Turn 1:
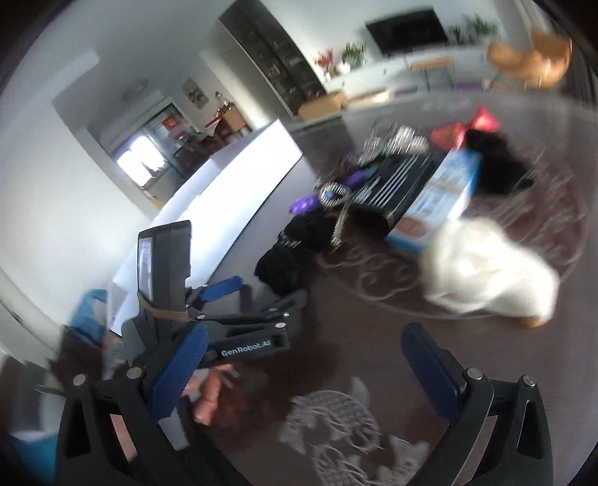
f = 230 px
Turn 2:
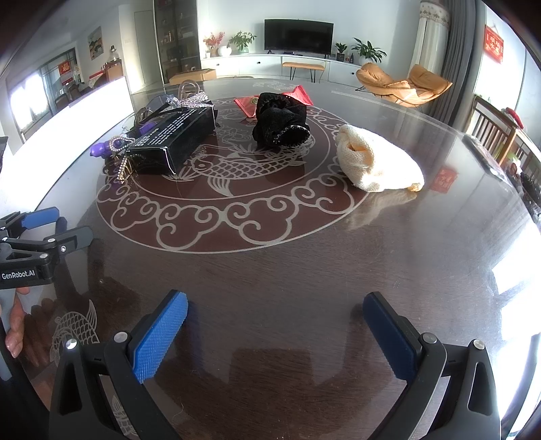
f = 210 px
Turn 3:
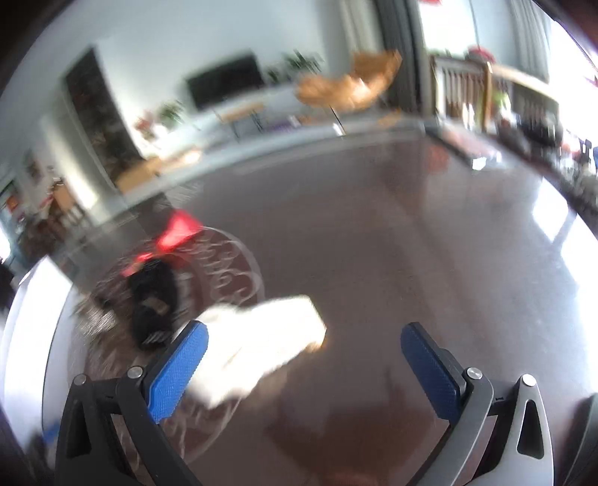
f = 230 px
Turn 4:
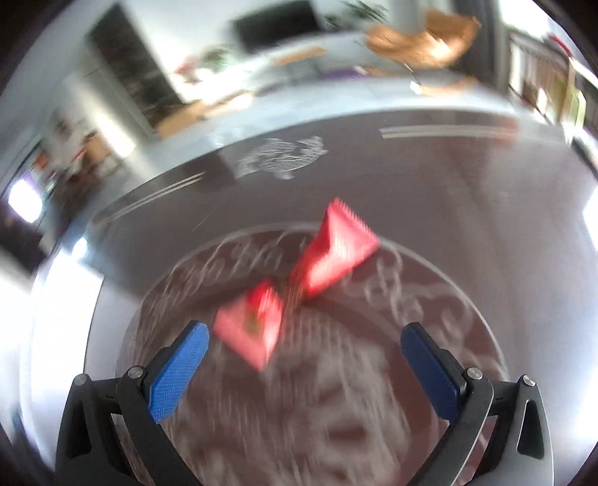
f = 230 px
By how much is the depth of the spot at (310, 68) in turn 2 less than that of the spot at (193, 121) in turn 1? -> 2275 millimeters
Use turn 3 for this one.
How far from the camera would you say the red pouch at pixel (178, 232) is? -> roughly 279 millimeters
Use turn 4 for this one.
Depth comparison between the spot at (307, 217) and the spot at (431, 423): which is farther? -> the spot at (307, 217)
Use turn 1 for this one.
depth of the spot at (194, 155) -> roughly 4322 millimeters
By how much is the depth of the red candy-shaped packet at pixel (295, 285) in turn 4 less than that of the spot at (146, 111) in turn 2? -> 41 millimeters
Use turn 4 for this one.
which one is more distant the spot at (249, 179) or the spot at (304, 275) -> the spot at (249, 179)
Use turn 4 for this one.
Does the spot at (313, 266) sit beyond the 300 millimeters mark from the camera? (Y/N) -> N
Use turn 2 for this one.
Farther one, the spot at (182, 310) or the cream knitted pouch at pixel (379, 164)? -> the cream knitted pouch at pixel (379, 164)
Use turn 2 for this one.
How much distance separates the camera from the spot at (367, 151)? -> roughly 135 millimeters
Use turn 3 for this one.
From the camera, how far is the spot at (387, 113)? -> roughly 1981 millimeters
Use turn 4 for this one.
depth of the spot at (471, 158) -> roughly 168 millimeters
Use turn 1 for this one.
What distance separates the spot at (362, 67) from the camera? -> roughly 2055 millimeters
